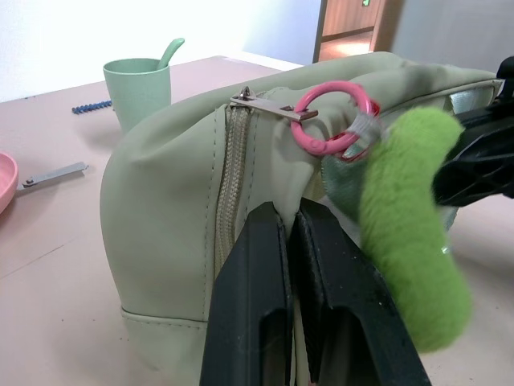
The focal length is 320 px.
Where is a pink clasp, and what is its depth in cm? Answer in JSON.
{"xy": [315, 146], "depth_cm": 8.9}
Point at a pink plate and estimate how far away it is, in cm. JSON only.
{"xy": [8, 165], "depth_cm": 30.9}
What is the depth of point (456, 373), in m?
0.190
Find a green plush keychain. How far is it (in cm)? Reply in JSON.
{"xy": [402, 229], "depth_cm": 7.2}
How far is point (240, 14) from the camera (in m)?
0.849
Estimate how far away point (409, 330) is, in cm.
7.1
